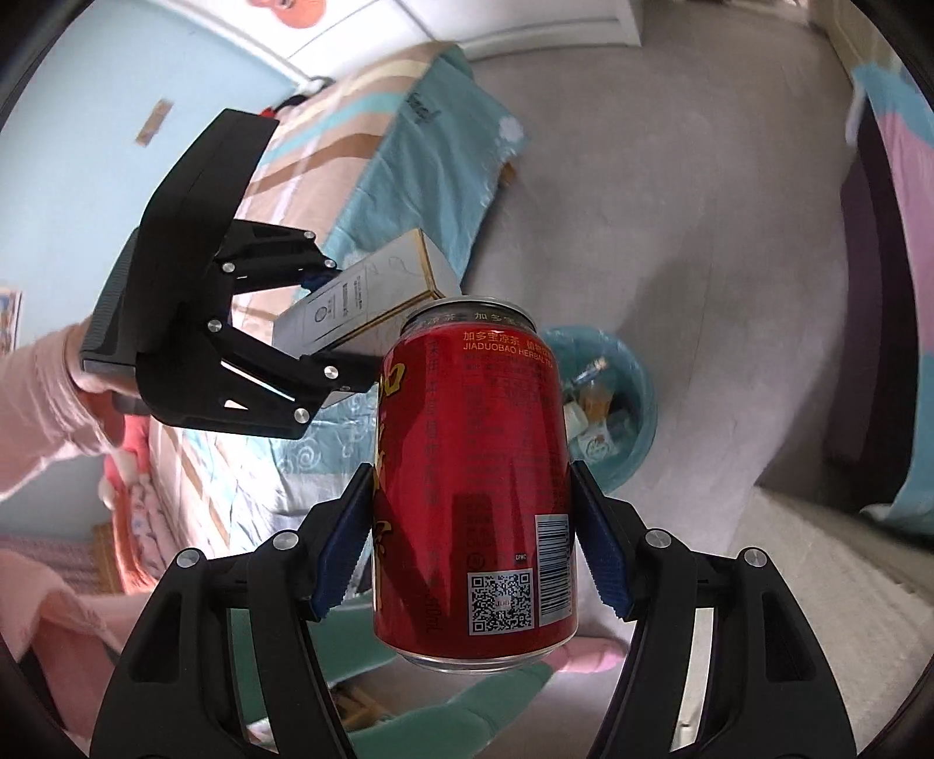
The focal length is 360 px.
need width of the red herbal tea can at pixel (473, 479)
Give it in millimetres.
57 mm
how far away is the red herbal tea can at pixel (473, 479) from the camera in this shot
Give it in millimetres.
89 mm
